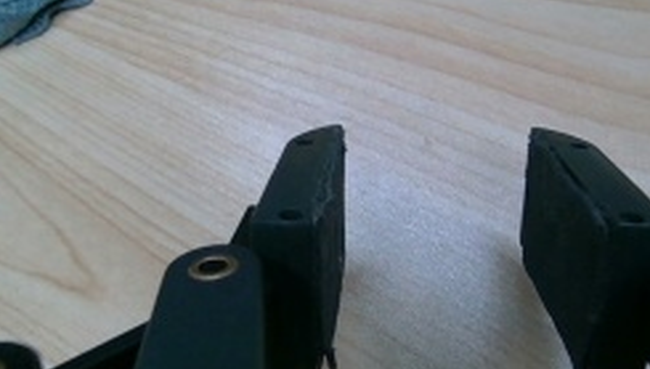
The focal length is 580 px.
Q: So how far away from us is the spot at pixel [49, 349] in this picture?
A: 11.5 centimeters
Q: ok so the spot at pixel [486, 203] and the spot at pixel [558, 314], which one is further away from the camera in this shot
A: the spot at pixel [486, 203]
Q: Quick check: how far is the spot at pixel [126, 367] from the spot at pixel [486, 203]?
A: 7.6 centimeters
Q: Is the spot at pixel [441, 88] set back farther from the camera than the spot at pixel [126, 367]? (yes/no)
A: yes
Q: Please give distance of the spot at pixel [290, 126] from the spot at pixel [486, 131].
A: 4.5 centimeters
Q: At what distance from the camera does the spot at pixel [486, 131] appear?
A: 12.7 centimeters
